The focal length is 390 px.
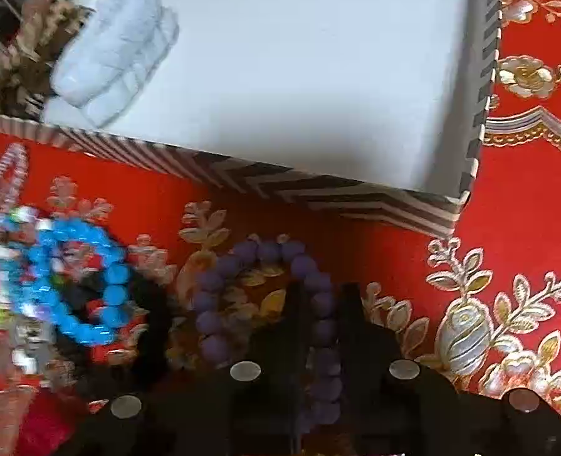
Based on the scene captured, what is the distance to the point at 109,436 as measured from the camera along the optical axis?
63 millimetres

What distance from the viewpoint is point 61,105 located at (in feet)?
0.746

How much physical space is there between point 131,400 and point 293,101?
0.141 m

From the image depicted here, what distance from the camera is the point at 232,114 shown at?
0.177m

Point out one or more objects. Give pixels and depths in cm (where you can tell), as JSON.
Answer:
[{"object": "tray", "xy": [487, 34]}, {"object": "white scrunchie", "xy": [116, 46], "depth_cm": 17.2}, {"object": "purple bead bracelet", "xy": [246, 260]}]

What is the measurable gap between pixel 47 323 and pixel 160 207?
89 mm

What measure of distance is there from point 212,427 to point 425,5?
207 mm

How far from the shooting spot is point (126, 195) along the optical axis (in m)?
0.183

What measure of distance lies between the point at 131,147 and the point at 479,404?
0.485ft

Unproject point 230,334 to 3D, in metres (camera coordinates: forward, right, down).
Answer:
(0.142, -0.019, 0.040)

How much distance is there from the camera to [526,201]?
0.127m

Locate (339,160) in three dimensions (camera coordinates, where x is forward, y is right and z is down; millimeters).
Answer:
(153, 24, -27)

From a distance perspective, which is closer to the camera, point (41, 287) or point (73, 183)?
point (41, 287)

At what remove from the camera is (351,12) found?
0.592ft

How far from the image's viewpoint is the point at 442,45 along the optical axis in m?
0.158

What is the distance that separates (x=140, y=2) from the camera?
0.565 ft

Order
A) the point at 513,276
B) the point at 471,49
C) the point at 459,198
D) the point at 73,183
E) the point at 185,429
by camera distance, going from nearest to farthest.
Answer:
the point at 185,429 → the point at 459,198 → the point at 513,276 → the point at 471,49 → the point at 73,183

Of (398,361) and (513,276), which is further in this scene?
(513,276)
